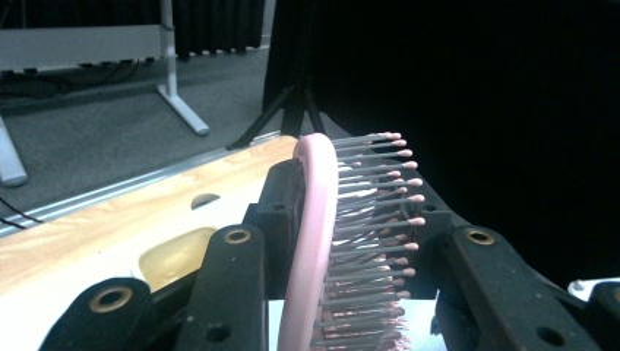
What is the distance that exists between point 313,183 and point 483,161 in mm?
1099

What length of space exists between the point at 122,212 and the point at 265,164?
24.0cm

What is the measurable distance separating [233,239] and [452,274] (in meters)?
0.052

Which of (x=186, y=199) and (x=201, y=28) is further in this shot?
(x=201, y=28)

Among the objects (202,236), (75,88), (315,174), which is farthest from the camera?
(75,88)

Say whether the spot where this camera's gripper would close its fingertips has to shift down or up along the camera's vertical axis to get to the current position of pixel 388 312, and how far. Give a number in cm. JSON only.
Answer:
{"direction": "down", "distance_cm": 2.6}

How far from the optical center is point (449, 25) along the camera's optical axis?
3.366 feet

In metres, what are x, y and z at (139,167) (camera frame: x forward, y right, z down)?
(1.326, -0.715, -0.035)

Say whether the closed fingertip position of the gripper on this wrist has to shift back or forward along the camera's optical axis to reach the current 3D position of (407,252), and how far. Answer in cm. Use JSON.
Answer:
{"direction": "back", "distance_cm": 3.2}

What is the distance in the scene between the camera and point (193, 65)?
83.66 inches

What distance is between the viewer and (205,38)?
7.189ft

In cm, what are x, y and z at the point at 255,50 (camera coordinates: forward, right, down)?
(254.0, -44.0, -100.6)

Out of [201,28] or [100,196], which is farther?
[201,28]

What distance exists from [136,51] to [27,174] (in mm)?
715

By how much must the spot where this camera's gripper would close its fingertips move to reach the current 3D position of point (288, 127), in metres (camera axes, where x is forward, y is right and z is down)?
(1.559, -0.121, -0.259)

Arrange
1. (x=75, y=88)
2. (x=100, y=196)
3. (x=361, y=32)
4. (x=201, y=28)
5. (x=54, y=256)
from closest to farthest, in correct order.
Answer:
1. (x=54, y=256)
2. (x=100, y=196)
3. (x=361, y=32)
4. (x=75, y=88)
5. (x=201, y=28)

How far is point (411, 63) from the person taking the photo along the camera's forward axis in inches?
46.24

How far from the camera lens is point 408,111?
1.238 metres

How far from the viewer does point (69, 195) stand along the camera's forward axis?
3.776 ft

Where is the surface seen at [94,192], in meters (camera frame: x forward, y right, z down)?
(1.182, -0.809, 0.062)

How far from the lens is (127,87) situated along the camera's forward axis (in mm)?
1754

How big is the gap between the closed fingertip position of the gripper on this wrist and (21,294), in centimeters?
37.8

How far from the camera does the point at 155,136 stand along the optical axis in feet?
4.898

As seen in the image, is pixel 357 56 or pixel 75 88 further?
pixel 75 88

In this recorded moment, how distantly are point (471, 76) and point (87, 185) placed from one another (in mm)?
1420

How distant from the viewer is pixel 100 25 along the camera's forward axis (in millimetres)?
1614

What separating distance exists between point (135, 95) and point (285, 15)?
96.0 centimetres
